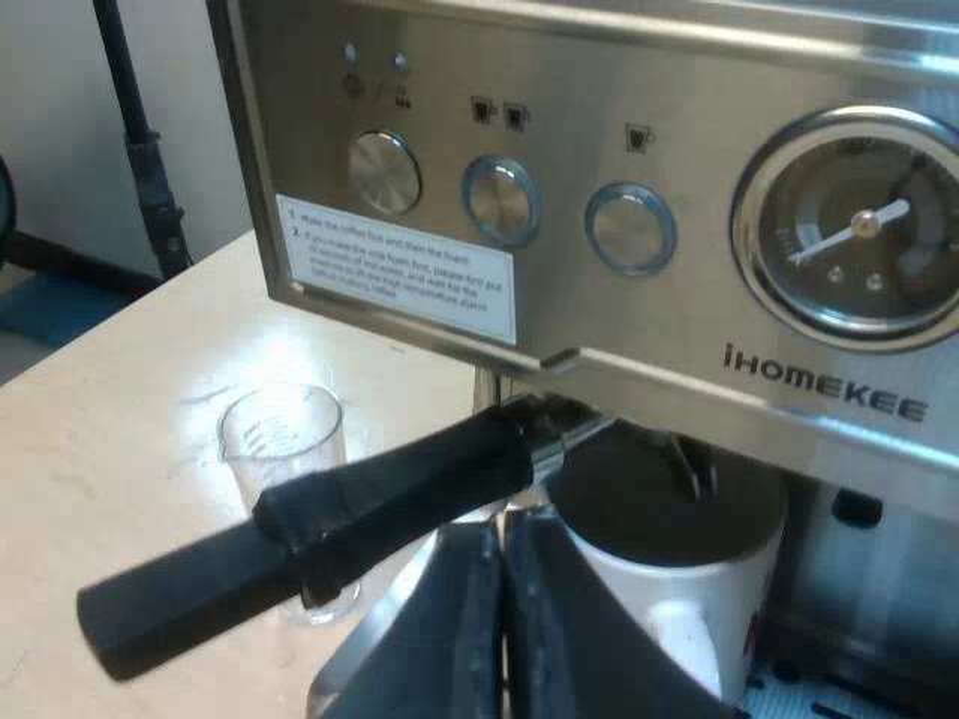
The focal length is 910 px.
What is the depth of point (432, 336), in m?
0.235
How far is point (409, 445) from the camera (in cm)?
25.0
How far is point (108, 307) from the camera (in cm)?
195.0
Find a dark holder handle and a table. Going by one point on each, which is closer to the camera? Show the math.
Dark holder handle: at (345, 525), depth ≈ 22.9 cm
Table: at (105, 420), depth ≈ 57.6 cm
Depths: 22.9 < 57.6
Closer to the camera: dark holder handle
